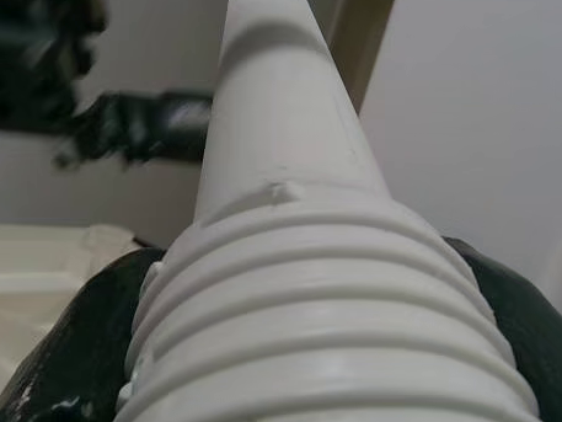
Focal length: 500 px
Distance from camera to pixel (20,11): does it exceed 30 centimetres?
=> No
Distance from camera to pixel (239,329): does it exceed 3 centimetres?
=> Yes
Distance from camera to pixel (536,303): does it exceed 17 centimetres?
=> No
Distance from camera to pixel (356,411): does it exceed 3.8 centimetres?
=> Yes
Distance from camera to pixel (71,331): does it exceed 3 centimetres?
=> Yes
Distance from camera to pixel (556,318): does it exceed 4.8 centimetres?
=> Yes
